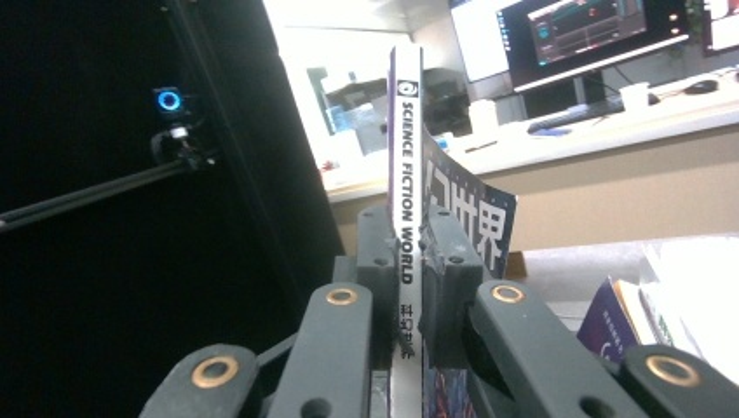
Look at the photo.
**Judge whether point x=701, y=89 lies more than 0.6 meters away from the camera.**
Yes

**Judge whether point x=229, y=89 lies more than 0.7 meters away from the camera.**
Yes

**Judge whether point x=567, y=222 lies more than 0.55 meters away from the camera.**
Yes

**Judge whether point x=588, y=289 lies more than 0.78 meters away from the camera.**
Yes

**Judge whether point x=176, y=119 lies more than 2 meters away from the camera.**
No

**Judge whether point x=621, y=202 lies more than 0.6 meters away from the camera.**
Yes

